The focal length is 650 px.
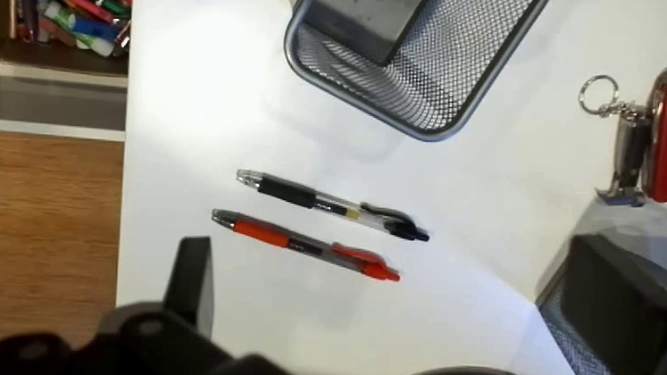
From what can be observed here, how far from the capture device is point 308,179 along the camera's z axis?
0.442 m

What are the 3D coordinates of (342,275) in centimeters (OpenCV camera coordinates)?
(0.6, 6.4, 47.7)

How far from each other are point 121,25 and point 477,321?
18.96 inches

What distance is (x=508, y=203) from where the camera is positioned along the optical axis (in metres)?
0.477

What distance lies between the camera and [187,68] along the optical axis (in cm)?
39.8

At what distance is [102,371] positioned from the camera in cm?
10.8

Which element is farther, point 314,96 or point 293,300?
point 293,300

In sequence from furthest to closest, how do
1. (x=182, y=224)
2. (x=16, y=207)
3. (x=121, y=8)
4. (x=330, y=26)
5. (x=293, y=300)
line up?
(x=16, y=207) > (x=121, y=8) > (x=293, y=300) > (x=182, y=224) > (x=330, y=26)

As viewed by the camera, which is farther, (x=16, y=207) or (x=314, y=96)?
(x=16, y=207)

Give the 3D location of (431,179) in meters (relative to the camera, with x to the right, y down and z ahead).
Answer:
(0.066, -0.006, 0.459)

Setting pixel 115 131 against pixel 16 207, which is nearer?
pixel 115 131

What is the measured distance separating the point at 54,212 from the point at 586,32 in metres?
1.066

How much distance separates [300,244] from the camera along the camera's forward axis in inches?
17.86

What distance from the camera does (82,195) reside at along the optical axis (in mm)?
1225

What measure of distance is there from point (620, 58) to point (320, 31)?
0.200 meters

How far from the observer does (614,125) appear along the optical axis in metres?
0.468

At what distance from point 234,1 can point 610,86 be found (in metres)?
0.255

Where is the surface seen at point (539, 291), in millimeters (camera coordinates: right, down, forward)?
(154, 79, 513)

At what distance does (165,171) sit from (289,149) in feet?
0.273

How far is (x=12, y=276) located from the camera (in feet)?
4.143

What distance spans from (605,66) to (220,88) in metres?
0.252

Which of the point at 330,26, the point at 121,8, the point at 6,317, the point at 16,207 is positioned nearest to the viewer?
the point at 330,26

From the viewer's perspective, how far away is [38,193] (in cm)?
120.5
